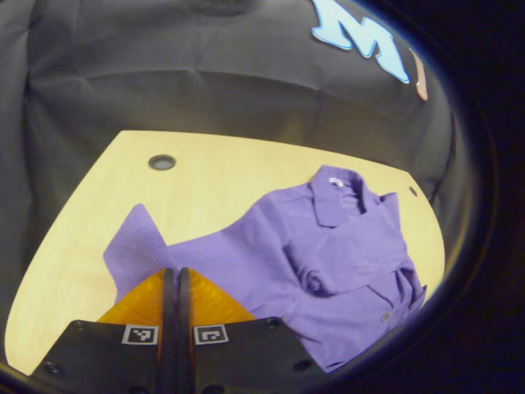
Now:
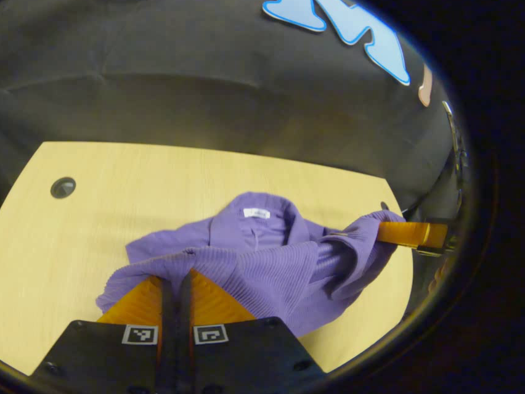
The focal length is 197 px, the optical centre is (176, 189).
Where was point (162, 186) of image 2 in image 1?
[260, 163]
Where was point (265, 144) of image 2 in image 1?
[322, 138]
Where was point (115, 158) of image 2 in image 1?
[208, 143]
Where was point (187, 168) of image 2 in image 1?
[273, 153]
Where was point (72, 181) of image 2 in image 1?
[170, 157]
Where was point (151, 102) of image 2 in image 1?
[238, 98]
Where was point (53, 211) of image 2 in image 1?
[160, 180]
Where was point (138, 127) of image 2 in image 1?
[223, 120]
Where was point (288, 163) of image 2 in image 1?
[338, 155]
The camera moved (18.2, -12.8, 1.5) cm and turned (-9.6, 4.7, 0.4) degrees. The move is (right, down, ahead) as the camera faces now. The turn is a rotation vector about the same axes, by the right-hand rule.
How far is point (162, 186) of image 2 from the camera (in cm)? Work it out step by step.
Same point in image 1: (260, 163)
Lens distortion: too large to triangulate
Estimated depth ~ 38.9 cm
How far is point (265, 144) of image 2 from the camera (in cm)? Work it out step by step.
Same point in image 1: (322, 138)
Lens distortion: too large to triangulate
Estimated depth ~ 43.6 cm
